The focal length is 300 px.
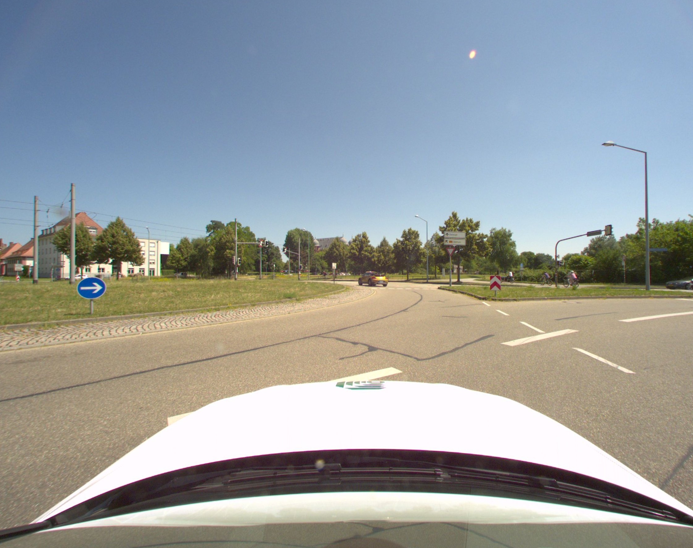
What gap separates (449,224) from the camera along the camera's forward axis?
140 ft

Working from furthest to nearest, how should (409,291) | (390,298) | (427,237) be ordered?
(427,237) → (409,291) → (390,298)

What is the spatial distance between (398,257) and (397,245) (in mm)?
2413

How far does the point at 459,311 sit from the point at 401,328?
4.25 m

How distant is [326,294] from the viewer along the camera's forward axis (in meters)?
16.6

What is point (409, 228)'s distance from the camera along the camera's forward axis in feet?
166

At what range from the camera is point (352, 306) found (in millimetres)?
12327

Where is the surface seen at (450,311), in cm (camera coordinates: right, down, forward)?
(381, 135, 1081)

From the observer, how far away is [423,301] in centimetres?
1456

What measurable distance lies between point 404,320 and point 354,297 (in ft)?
22.0

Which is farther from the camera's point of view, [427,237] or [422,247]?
[422,247]

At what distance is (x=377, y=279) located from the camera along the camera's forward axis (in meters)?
28.1

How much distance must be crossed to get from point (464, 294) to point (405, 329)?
1136 cm

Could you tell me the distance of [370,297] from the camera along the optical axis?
16299 mm

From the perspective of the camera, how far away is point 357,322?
857cm

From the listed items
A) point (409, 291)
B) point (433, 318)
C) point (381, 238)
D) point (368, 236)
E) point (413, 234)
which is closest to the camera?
point (433, 318)

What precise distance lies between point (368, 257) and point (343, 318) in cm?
4855

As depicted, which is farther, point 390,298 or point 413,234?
point 413,234

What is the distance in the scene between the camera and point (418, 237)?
5111 cm

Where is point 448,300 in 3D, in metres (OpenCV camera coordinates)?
(5.15, 1.31, 14.92)

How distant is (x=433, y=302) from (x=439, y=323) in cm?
556

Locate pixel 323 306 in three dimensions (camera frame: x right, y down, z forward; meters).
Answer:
(-0.91, 1.29, 11.93)

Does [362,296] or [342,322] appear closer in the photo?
[342,322]
